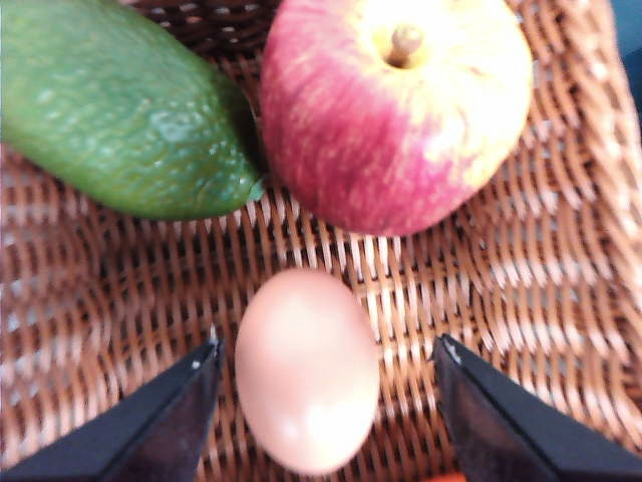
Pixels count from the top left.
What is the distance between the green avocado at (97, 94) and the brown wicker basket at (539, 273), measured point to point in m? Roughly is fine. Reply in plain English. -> Just about 0.14 m.
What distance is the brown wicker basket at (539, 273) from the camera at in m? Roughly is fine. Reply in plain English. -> It's roughly 0.15 m from the lens.
